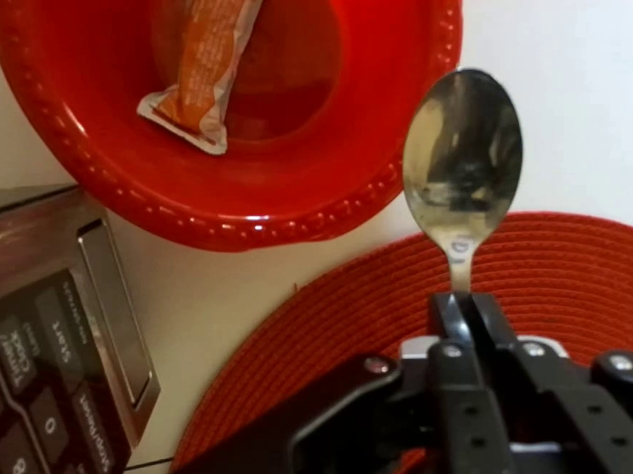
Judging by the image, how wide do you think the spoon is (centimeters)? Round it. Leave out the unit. 4
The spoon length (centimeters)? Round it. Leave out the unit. 5
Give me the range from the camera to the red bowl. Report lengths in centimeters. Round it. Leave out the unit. 22
